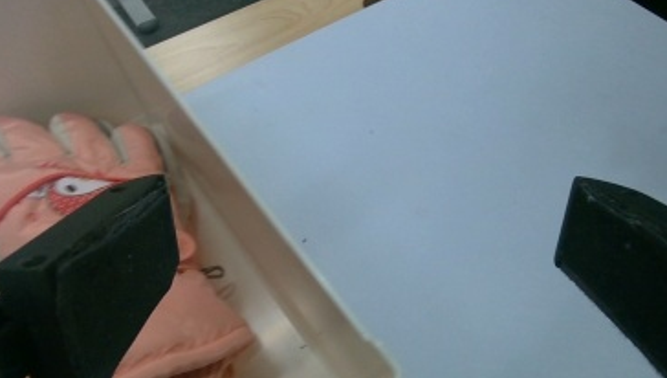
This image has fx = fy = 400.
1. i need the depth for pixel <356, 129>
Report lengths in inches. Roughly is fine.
Around 13 in.
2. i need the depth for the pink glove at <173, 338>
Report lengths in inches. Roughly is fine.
Around 7 in.
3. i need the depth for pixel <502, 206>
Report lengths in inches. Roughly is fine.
Around 12 in.
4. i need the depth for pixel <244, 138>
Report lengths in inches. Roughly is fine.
Around 13 in.
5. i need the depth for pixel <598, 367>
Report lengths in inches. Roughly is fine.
Around 10 in.
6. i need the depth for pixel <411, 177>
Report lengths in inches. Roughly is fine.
Around 13 in.
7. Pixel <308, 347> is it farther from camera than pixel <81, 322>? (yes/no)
Yes
